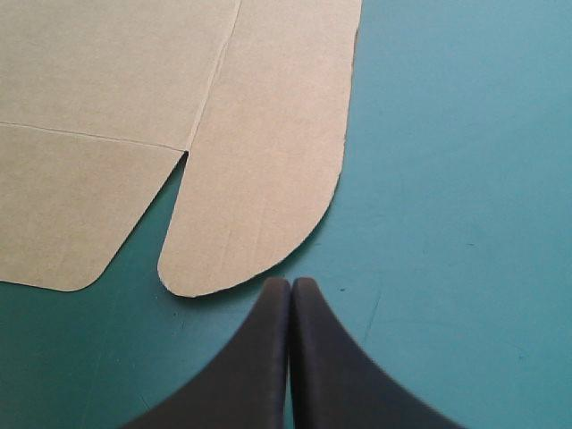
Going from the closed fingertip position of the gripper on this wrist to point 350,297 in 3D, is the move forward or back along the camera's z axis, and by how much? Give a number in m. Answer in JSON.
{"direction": "forward", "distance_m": 0.112}

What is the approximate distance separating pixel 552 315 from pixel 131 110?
0.886 feet

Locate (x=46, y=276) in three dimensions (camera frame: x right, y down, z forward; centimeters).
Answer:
(-12.8, 4.4, 23.8)

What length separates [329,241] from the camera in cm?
24.8

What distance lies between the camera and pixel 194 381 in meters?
0.07

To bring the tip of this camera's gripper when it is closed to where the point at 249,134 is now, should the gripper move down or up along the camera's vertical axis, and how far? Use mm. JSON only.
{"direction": "up", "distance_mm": 70}

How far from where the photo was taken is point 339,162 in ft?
0.88

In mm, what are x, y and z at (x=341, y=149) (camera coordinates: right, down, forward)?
(35, -27, 273)

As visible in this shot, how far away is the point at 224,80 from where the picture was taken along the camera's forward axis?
299 mm

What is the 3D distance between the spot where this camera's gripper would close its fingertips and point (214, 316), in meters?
0.12

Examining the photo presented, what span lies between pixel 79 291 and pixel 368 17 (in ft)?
0.87

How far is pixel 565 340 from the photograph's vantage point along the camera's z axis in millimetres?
224

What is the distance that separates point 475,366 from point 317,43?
23.0 cm

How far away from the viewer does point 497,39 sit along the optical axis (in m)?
0.31

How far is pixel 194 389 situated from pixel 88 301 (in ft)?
0.61

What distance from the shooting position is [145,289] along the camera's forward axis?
9.24 inches

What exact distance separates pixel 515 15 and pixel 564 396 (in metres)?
0.26

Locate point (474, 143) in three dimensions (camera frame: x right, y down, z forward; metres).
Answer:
(0.117, -0.031, 0.275)

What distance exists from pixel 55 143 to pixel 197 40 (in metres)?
0.12

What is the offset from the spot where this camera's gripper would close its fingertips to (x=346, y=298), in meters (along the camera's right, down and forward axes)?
(0.031, 0.023, 0.111)

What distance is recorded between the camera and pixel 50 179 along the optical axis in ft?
0.87

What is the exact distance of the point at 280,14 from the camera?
333mm
